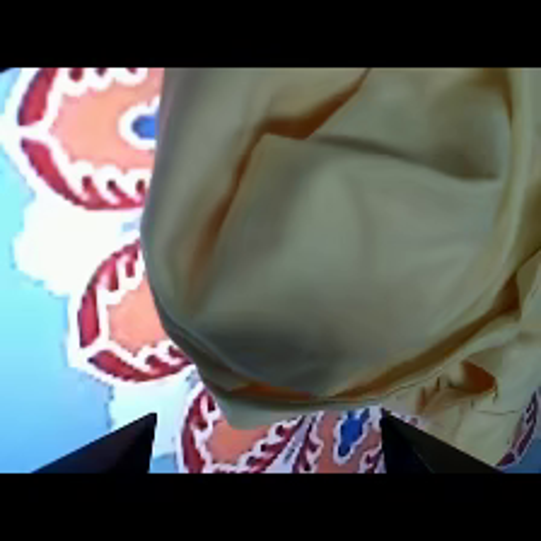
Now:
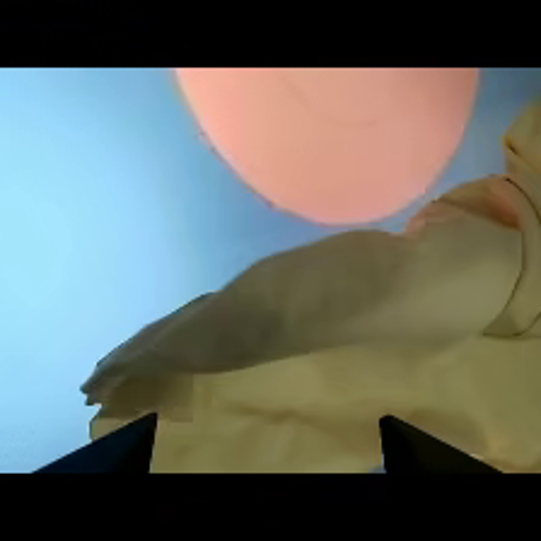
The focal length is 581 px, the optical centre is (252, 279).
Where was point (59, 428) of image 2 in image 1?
out of view
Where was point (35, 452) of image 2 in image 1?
out of view
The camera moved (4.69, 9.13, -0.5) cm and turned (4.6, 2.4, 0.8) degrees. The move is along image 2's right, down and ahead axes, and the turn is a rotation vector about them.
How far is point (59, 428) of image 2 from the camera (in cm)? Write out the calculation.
Match in image 1: out of view, so can't triangulate
Depth ≈ 26.4 cm
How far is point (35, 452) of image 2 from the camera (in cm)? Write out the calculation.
Match in image 1: out of view, so can't triangulate
Depth ≈ 26.0 cm
